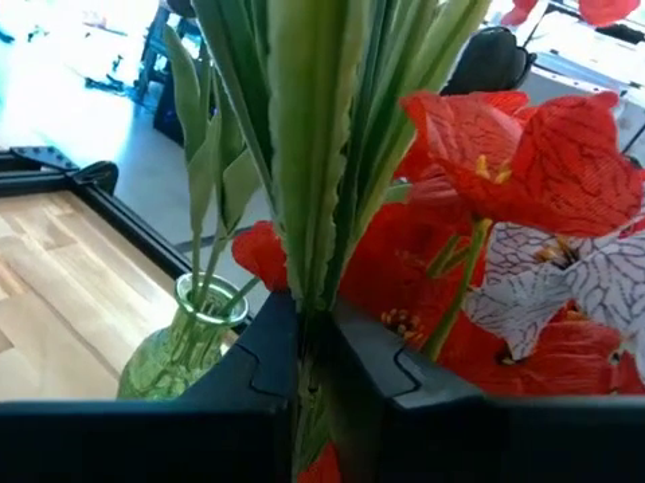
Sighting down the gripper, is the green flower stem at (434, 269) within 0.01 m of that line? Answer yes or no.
no

